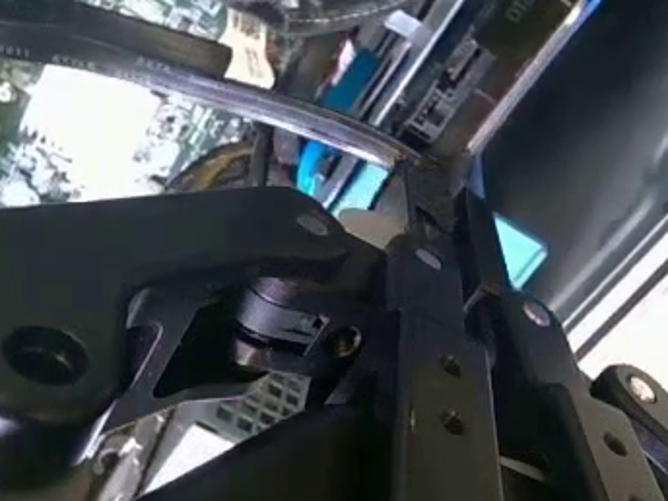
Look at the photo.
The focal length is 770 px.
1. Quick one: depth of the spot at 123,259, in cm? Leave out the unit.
9
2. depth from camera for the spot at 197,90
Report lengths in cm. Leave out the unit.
15
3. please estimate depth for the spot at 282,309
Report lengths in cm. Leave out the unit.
10
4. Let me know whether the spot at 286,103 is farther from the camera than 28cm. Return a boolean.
false
